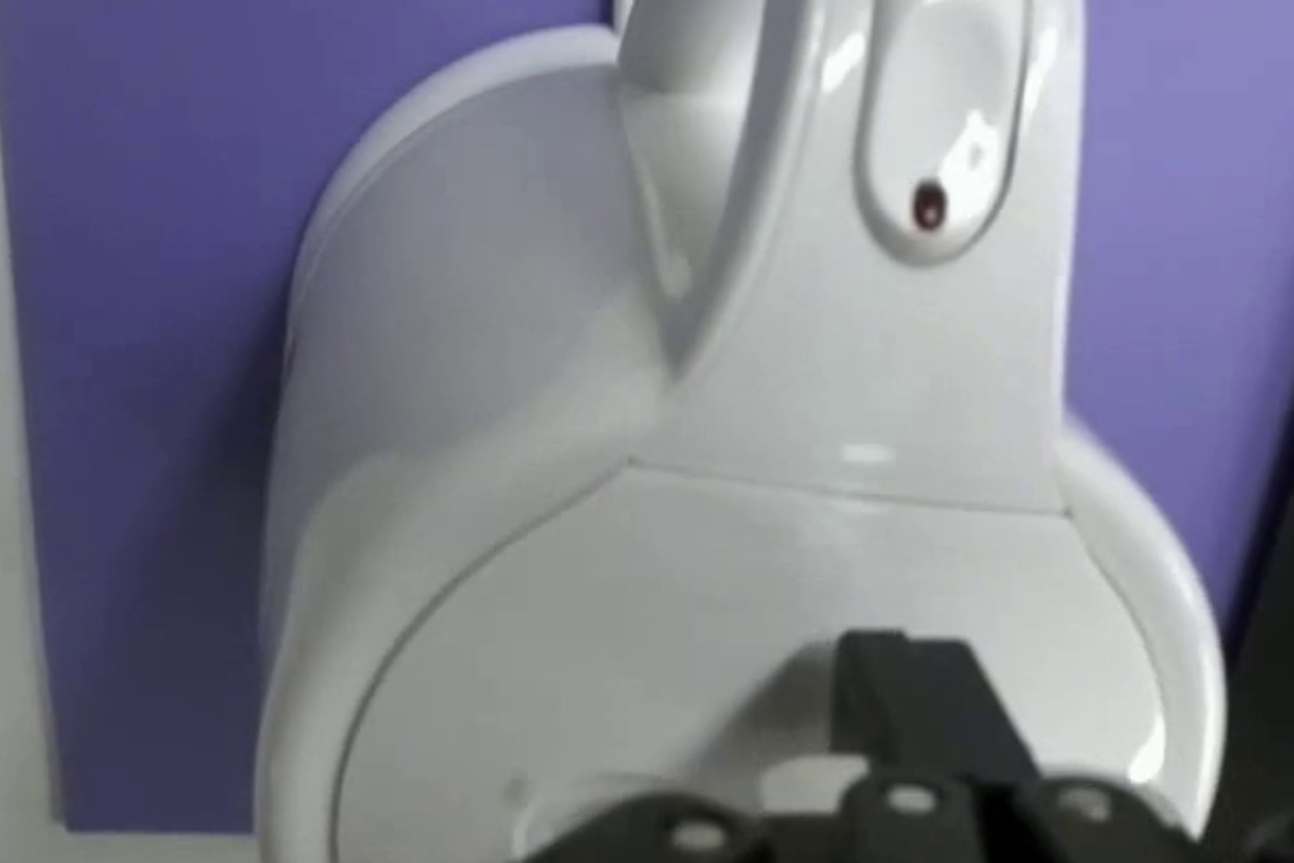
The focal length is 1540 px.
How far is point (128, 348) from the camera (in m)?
0.330
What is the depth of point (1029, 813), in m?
0.127
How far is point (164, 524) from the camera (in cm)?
35.1
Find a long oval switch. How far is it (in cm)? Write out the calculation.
Pixel: (953, 40)
Edges: (872, 70), (1020, 86)
Size in pixels = √((1020 − 872)² + (86 − 70)²) = 149 px
Physical size ≈ 1.6 cm
Distance from the camera = focal length × physical size ÷ size in pixels = 1540 × 1.6 ÷ 149 = 16.5 cm
